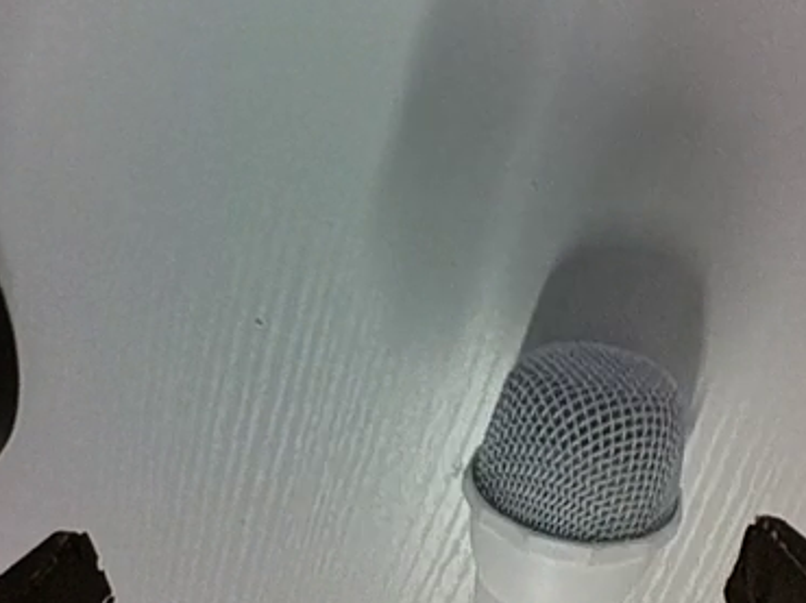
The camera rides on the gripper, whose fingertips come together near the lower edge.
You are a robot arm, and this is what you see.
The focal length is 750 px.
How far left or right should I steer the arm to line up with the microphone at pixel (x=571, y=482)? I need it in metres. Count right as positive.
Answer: 0.030
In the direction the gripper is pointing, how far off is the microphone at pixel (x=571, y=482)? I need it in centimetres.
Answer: 3.4
